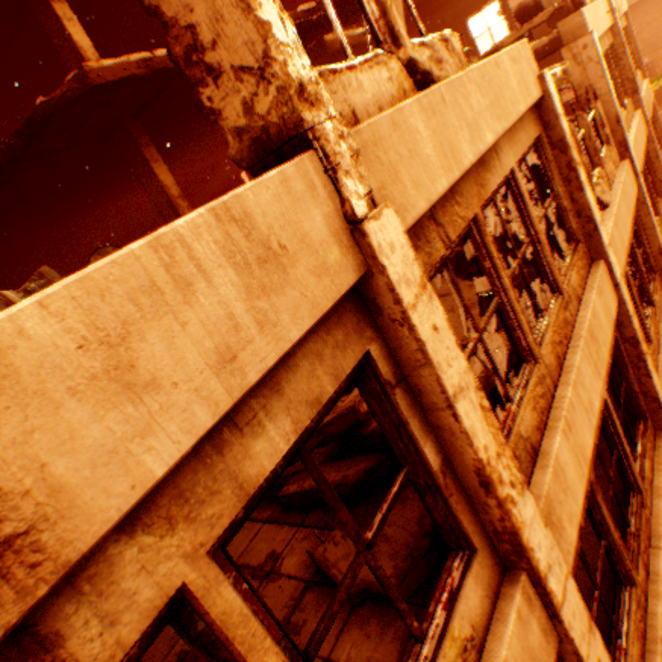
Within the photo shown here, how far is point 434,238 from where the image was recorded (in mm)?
3555

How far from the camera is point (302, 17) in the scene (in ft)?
28.9

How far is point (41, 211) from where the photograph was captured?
1271cm

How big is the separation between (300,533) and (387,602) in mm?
1389

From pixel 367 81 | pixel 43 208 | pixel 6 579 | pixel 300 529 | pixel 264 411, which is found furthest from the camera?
pixel 43 208

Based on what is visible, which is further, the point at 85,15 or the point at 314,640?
the point at 85,15

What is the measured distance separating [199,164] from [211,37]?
20098 millimetres

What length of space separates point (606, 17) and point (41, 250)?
56.7 ft

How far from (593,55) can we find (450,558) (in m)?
10.5

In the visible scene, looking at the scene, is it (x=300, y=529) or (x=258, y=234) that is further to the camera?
(x=300, y=529)

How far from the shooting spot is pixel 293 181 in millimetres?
2312

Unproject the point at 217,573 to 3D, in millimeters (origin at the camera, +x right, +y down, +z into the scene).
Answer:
(-421, 891, 1748)

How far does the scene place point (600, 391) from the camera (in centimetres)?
553

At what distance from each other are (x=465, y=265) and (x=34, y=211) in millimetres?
10976

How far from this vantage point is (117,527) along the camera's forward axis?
1513 millimetres

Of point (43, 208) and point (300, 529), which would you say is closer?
point (300, 529)

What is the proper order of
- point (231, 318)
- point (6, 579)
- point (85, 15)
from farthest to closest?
point (85, 15)
point (231, 318)
point (6, 579)

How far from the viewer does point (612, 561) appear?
539 cm

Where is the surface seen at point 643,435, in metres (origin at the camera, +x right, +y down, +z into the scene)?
(4.52, 1.53, 7.34)

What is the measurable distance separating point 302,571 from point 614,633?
3450 mm

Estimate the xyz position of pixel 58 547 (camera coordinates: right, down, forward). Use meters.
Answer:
(-0.75, 0.59, 1.27)

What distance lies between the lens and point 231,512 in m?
1.84

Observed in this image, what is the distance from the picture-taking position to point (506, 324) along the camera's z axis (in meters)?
4.52
